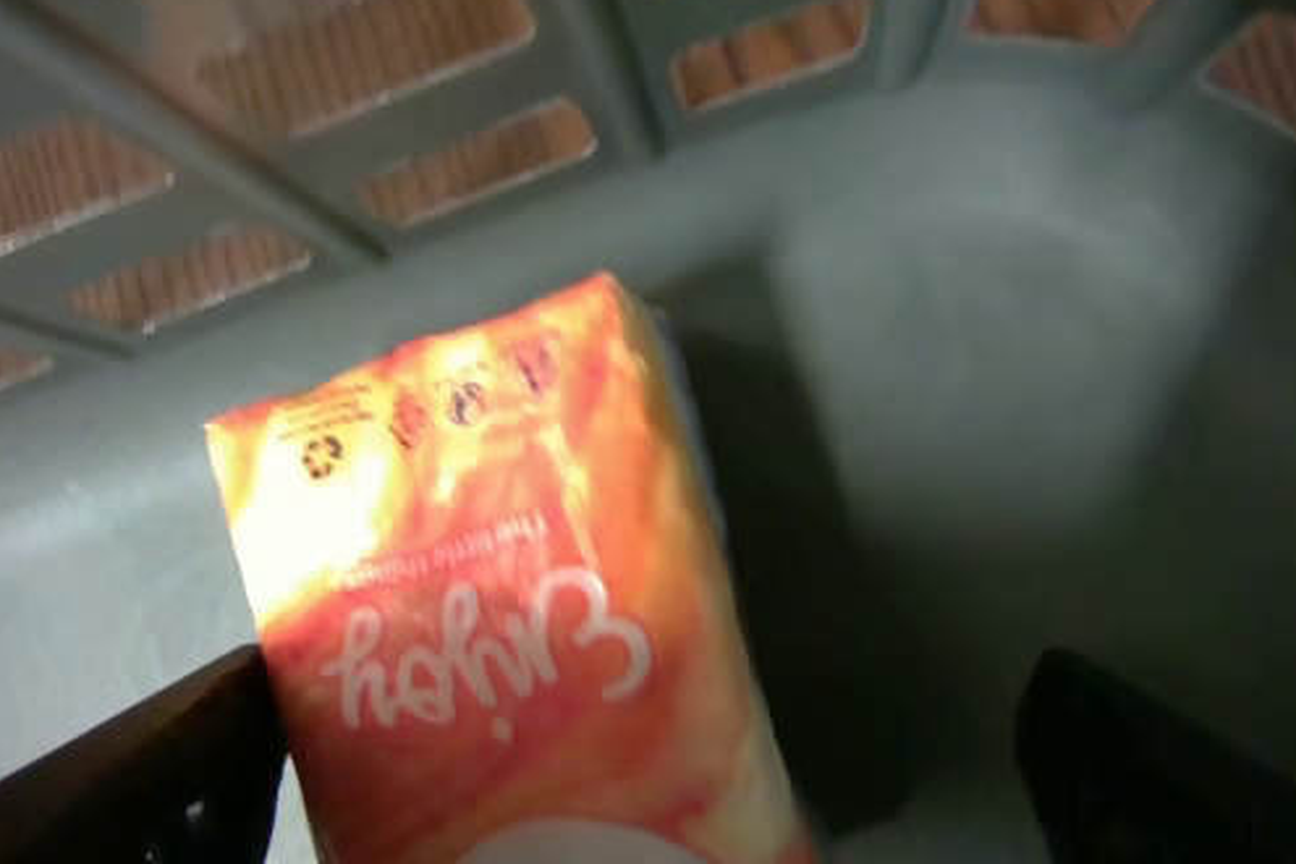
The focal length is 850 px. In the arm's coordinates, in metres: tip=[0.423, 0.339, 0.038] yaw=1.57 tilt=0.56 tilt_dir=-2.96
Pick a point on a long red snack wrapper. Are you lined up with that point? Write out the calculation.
Long red snack wrapper: at (477, 540)
Spot straight below the gripper: (641, 694)
Gap right in the image ≈ -0.014 m
Gap up in the image ≈ 0.018 m
Image right, in the arm's axes = (cos(yaw), sin(yaw)) = (cos(1.57), sin(1.57)) = (0.001, 1.000)
Image up, in the arm's axes = (-sin(yaw), cos(yaw)) = (-1.000, 0.001)
Move = gap right · image right + gap up · image up = -0.014 · (0.001, 1.000) + 0.018 · (-1.000, 0.001) = (-0.018, -0.014) m
Goal = tip + move = (0.423, 0.339) + (-0.018, -0.014) = (0.405, 0.325) m
Distance to move = √((-0.018)² + (-0.014)²) = 0.023 m
Lined up (within 0.02 m)? 0.023 ≥ 0.02, so no
